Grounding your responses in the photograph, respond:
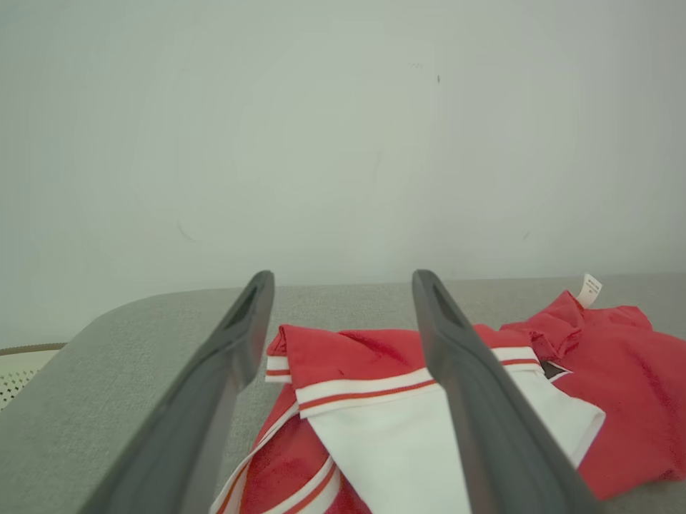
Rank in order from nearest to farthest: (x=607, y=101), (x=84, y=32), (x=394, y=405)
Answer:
(x=394, y=405) → (x=84, y=32) → (x=607, y=101)

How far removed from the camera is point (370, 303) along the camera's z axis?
14.78 inches

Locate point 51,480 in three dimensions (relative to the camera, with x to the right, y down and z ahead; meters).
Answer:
(-0.178, 0.137, 0.202)

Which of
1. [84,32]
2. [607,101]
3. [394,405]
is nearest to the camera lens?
[394,405]

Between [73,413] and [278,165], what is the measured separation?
37.3 cm

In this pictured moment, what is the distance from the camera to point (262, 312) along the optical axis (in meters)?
0.093

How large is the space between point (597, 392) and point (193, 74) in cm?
54.5

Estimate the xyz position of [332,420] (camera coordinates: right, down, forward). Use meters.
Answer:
(-0.006, 0.090, 0.192)

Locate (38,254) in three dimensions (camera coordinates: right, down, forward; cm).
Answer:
(-48.1, -0.3, 52.7)

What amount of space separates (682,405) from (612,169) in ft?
1.546

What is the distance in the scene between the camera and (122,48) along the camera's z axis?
17.16 inches

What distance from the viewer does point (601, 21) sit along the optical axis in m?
0.463

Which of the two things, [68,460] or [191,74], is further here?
[191,74]

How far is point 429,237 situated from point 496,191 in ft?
0.412

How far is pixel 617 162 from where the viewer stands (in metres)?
0.539

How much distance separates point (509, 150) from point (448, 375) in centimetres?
53.3

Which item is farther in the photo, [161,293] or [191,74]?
[161,293]

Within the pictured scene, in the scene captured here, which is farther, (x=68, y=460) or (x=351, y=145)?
(x=351, y=145)

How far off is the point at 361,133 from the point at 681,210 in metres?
0.566

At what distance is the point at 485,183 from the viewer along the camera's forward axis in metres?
0.538

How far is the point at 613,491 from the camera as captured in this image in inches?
6.52

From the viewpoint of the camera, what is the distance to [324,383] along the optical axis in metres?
0.204

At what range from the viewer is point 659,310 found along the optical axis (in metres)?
0.358
